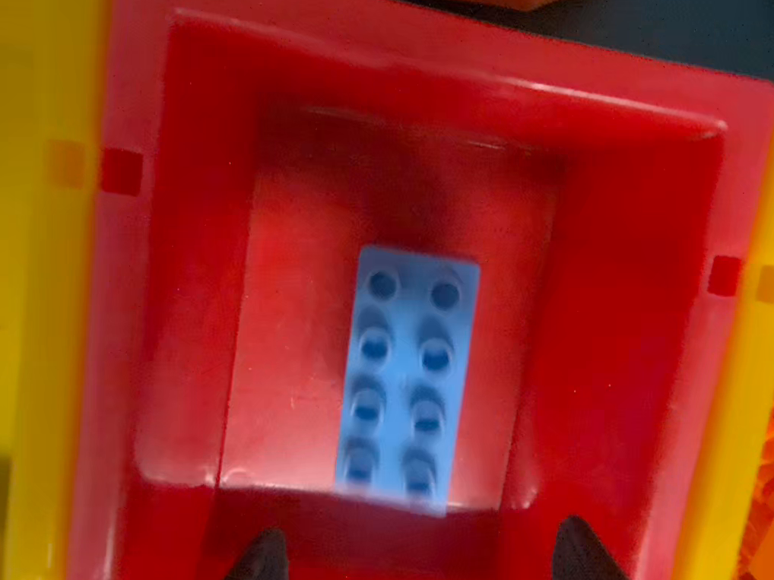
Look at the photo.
[request] Image question: is the red bin located at (641, 228) up or down from the light blue brick located at (407, 378)?
[reply] up
[request] Moving the light blue brick located at (407, 378) toward the red bin located at (641, 228): is that a move to the left or to the right in this view?
[reply] right
[request] Does the light blue brick located at (407, 378) measure narrower than 17 millimetres?
[reply] no
